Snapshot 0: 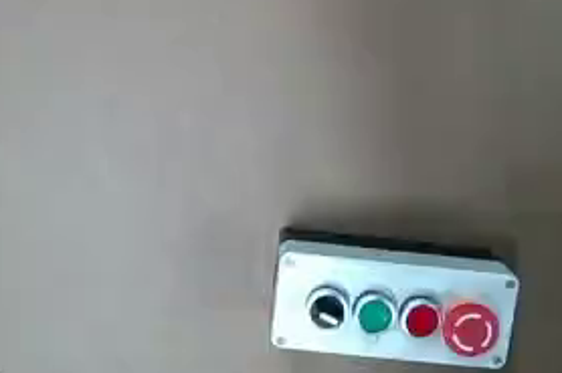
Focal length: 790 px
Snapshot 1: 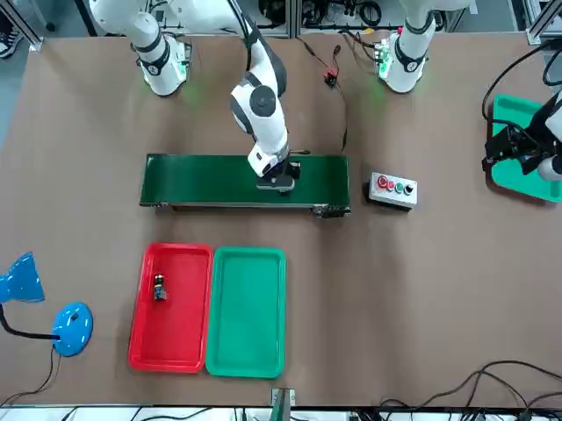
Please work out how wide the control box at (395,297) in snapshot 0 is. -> about 0.080 meters
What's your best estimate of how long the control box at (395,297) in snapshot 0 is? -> about 0.169 meters
